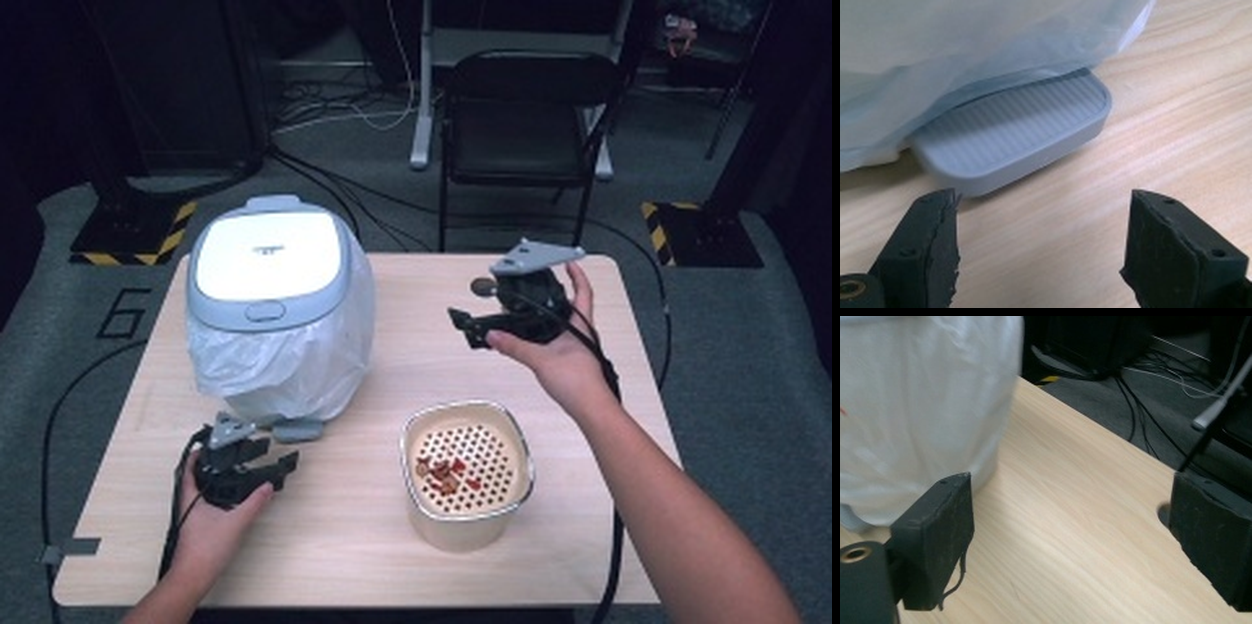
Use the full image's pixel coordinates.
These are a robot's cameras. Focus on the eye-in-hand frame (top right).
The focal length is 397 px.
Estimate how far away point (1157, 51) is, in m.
0.20
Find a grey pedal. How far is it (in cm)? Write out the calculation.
Location: (1015, 139)
Edge pixels: (1000, 94), (1034, 170)
Size in pixels = √((1034 − 1000)² + (170 − 94)²) = 83 px
Actual size ≈ 2.8 cm
Depth = focal length × actual size ÷ size in pixels = 397 × 2.8 ÷ 83 = 13.4 cm
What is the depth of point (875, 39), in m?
0.07
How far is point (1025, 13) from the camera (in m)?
0.10
